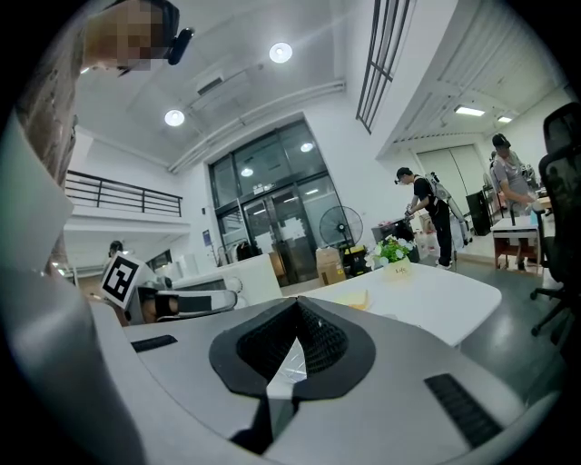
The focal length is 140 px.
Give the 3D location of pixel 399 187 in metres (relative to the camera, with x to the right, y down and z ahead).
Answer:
(2.308, -1.007, 2.626)

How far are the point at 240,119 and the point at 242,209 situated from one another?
99.69 inches

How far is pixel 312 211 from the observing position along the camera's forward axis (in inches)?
128.85

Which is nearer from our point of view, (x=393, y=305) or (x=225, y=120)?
(x=393, y=305)

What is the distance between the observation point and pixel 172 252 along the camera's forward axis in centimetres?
365.2

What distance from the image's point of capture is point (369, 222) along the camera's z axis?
2766mm

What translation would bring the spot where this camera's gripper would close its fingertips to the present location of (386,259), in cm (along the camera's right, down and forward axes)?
(35.5, 5.5, 37.7)

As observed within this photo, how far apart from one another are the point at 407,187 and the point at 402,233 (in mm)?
1396

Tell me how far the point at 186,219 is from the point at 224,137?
9.068 feet

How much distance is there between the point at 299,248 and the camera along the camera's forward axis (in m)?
3.291

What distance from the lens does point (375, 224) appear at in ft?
8.986

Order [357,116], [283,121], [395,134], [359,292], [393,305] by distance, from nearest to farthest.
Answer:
1. [393,305]
2. [359,292]
3. [395,134]
4. [357,116]
5. [283,121]

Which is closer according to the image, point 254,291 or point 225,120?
point 254,291

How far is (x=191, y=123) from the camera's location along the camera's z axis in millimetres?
2663

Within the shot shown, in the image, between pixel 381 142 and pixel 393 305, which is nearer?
pixel 393 305

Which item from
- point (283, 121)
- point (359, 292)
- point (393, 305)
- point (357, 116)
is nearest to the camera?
point (393, 305)

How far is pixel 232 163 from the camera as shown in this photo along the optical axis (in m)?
3.726

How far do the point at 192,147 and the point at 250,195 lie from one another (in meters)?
2.570

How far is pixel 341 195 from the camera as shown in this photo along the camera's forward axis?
9.574 ft

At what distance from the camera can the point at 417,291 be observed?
0.341 metres

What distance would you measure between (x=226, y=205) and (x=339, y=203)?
308.1cm

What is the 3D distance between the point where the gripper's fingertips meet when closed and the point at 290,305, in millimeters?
13

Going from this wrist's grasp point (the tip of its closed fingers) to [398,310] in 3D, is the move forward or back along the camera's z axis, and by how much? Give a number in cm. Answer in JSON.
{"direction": "forward", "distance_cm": 20.3}

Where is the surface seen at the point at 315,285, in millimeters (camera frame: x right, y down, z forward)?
(373, 1143, 2805)

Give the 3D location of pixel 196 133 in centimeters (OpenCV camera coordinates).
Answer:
(-308.1, -300.8, 307.9)

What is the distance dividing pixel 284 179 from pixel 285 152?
843 mm

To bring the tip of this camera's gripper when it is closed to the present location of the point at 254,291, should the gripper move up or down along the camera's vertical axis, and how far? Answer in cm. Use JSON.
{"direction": "down", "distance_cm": 14.1}
